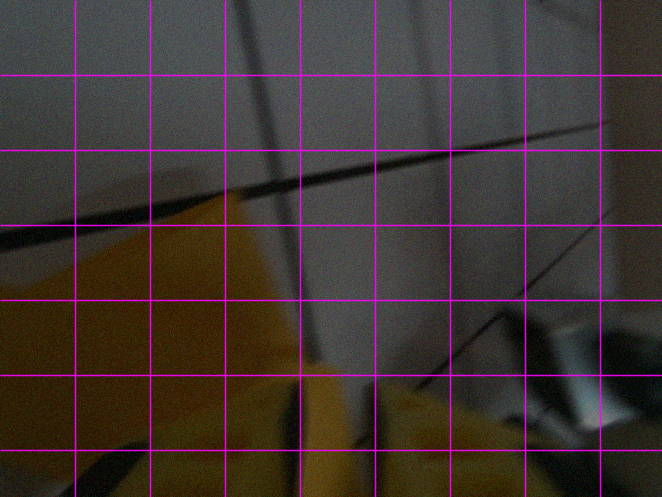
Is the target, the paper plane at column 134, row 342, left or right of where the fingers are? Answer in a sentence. In this image, the paper plane at column 134, row 342 sits on the gripper's left.
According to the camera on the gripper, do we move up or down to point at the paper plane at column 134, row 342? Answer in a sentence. In the gripper's camera frame, the direction toward the paper plane at column 134, row 342 is up.
